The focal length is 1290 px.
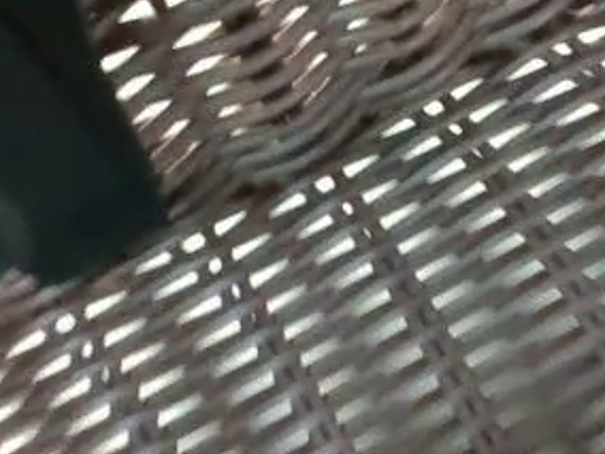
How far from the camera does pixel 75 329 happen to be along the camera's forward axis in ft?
0.89

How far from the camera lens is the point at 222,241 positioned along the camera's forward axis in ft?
0.89

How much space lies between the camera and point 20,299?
0.27 m

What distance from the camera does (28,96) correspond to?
17.5 cm

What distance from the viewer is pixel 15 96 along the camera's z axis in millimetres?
174

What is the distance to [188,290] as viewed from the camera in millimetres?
270

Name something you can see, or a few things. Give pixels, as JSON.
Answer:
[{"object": "woven floor", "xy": [371, 354]}]

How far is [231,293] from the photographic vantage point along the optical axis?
26.8 cm

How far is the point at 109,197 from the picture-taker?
17.7 centimetres
